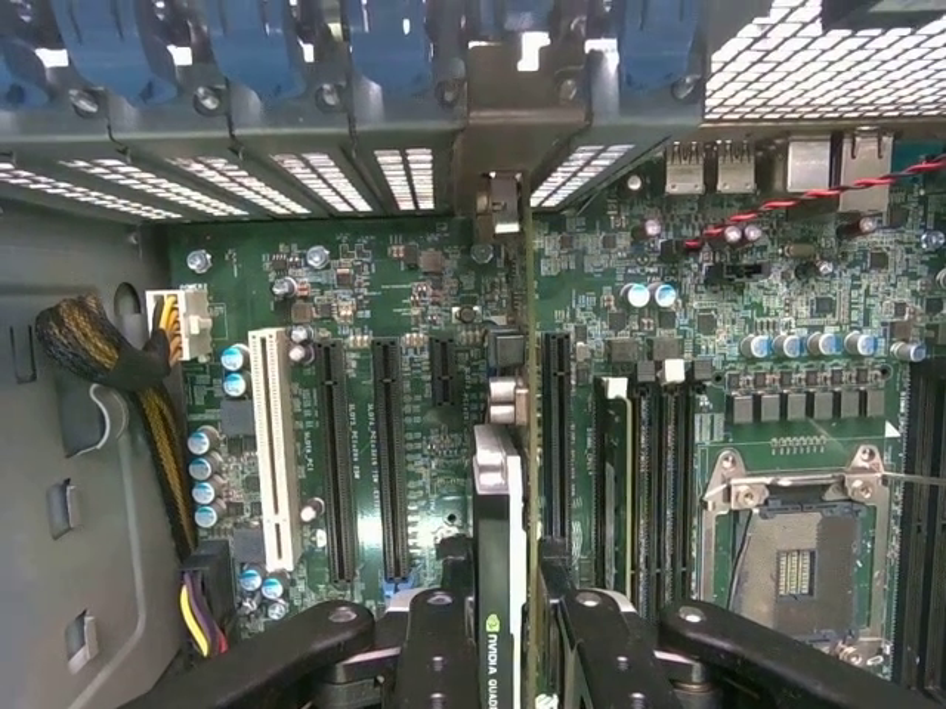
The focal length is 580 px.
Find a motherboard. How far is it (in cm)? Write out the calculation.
Location: (725, 380)
Edges: (186, 400), (906, 427)
Apparent span = √((906 - 186)² + (427 - 400)²) = 721 px
Real span ≈ 27.5 cm
Distance from the camera = focal length × real span / apparent span = 580 × 27.5 / 721 = 22.1 cm
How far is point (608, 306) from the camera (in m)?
0.214
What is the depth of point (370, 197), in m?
0.167
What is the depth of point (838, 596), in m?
0.231
